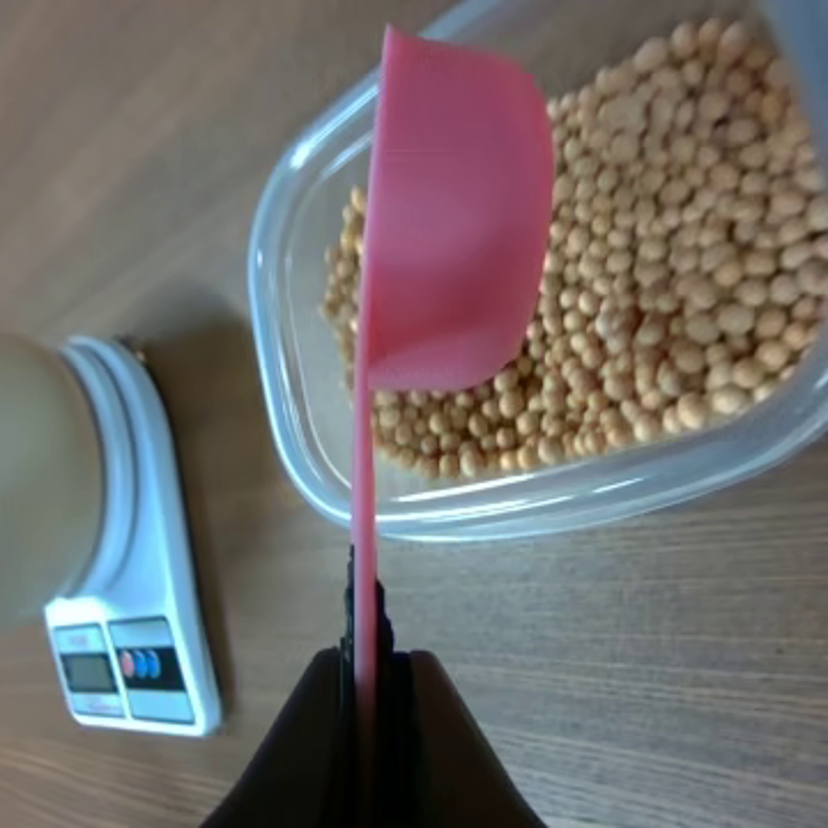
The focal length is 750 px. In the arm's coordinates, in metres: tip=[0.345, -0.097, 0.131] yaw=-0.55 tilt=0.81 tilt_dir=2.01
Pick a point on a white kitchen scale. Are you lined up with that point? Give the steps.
White kitchen scale: at (127, 640)
Where the gripper would land if lowered straight down: (732, 534)
Gap right in the picture: about -0.299 m
Gap up in the picture: about -0.093 m
Picture right, in the arm's axes = (cos(yaw), sin(yaw)) = (cos(-0.55), sin(-0.55)) = (0.853, -0.523)
Picture up, in the arm's axes = (-sin(yaw), cos(yaw)) = (0.523, 0.853)
Move = gap right * picture right + gap up * picture up = -0.299 * (0.853, -0.523) + (-0.093) * (0.523, 0.853) = (-0.304, 0.077) m
New position = tip + move = (0.345, -0.097) + (-0.304, 0.077) = (0.041, -0.020) m
Length of the move = sqrt((-0.304)^2 + 0.077^2) = 0.314 m
Lined up (within 0.02 m)? 0.314 >= 0.02, so no
